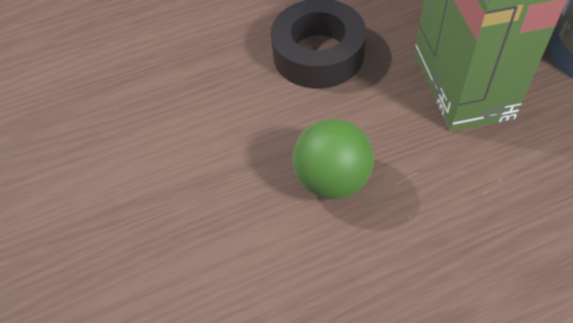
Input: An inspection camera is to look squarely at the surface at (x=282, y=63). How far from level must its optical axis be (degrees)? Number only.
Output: 0
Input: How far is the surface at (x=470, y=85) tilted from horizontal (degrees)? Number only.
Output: 90
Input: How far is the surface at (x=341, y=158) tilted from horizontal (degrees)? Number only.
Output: 35
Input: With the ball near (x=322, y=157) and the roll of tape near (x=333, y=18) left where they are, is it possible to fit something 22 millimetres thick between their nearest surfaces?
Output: Yes.
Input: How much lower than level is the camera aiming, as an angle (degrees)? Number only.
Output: 56
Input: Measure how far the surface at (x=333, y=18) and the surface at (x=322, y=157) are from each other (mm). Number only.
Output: 116
